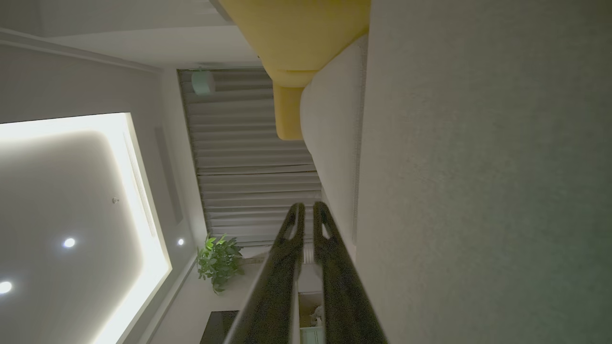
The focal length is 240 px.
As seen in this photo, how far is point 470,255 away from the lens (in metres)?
0.150

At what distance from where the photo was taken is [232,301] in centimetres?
315.0

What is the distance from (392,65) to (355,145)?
0.328 metres

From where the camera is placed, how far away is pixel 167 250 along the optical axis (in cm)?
308.3

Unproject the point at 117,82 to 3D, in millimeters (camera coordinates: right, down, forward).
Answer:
(-2039, -1179, 2476)

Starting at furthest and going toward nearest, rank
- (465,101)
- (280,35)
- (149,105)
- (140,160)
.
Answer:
1. (149,105)
2. (140,160)
3. (280,35)
4. (465,101)

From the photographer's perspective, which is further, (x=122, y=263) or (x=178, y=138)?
(x=178, y=138)

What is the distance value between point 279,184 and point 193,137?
1521 mm

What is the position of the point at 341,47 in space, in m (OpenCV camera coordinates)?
(0.119, -0.486, 0.790)

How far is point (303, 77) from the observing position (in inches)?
63.62

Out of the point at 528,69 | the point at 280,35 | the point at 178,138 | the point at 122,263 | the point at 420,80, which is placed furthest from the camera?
the point at 178,138

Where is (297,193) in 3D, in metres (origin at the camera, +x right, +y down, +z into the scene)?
(-0.157, 0.044, 3.999)

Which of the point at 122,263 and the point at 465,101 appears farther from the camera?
the point at 122,263

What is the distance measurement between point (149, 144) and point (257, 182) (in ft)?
5.191

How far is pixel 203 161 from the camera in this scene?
147.70 inches

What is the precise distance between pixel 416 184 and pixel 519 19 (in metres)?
0.126

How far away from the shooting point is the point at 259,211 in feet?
13.415

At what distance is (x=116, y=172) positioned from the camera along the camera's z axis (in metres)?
2.327

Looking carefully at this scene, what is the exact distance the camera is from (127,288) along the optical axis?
238.4cm

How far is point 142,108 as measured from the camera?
2913 mm

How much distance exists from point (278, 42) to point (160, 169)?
125.55 inches

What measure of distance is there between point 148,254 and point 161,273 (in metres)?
0.375

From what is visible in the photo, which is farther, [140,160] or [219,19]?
[140,160]
